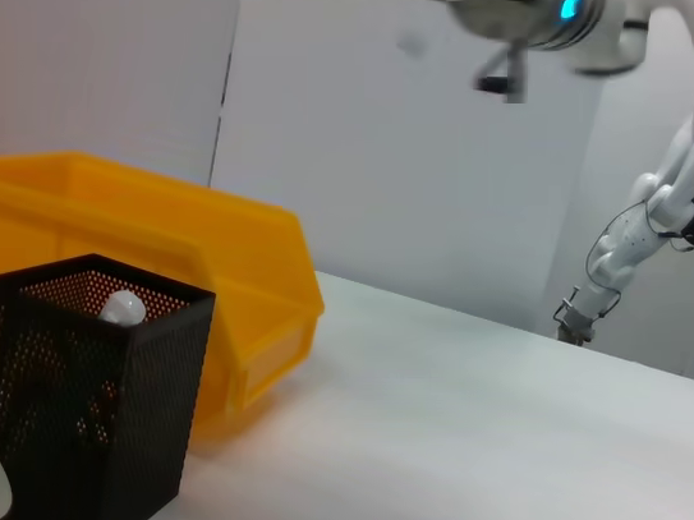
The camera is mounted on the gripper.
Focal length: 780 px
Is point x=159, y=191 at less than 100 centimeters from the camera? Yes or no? yes
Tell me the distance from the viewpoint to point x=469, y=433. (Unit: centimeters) 54.1 centimeters
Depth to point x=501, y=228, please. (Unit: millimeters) 847 millimeters
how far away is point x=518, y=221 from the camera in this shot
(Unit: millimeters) 843 millimeters
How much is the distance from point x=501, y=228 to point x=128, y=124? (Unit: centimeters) 40.4 centimeters
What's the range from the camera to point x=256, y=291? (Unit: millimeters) 550 millimeters
